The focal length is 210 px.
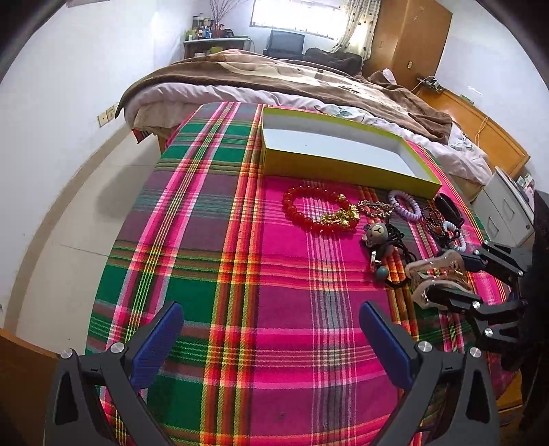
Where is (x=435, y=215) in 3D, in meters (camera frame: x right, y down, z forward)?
(0.237, -0.035, 0.237)

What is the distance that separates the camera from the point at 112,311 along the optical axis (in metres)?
0.12

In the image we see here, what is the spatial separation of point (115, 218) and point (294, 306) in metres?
0.96

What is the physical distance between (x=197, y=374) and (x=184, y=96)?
751 millimetres

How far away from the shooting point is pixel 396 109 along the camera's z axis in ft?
3.16

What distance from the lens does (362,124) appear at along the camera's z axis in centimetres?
31.7

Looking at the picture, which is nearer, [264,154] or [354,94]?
[264,154]

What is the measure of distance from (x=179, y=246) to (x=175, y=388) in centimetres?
10.9

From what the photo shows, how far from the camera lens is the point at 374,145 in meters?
0.34

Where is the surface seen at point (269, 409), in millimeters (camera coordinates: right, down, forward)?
(-2, 106, 100)

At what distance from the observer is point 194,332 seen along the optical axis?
0.408 feet

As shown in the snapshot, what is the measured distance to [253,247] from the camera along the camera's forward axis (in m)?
0.17

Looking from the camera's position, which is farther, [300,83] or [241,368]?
[300,83]

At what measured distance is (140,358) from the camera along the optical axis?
59mm

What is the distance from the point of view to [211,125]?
298 mm

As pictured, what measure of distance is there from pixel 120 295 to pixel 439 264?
264mm

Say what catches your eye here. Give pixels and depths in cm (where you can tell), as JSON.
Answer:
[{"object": "grey drawer cabinet", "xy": [508, 213]}, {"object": "red bead bracelet", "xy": [309, 213]}, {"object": "bed", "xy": [292, 79], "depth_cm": 79.5}]

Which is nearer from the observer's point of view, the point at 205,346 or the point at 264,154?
the point at 205,346
